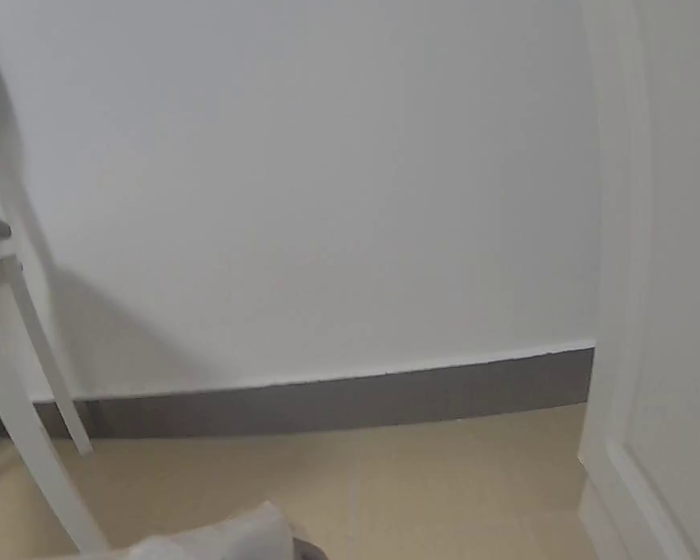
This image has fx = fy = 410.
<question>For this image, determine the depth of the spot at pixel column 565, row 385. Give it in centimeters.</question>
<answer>Roughly 58.9 cm.</answer>
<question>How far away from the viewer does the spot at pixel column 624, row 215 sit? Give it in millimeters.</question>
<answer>Somewhere near 274 mm.</answer>
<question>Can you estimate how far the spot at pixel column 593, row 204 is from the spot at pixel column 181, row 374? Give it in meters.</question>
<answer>Just about 0.644 m.</answer>
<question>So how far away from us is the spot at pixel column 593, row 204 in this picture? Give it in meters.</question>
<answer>0.523 m, roughly.</answer>
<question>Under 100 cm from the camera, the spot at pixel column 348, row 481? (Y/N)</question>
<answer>Y</answer>
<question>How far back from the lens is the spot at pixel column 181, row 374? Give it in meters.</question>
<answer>It's about 0.607 m away.</answer>
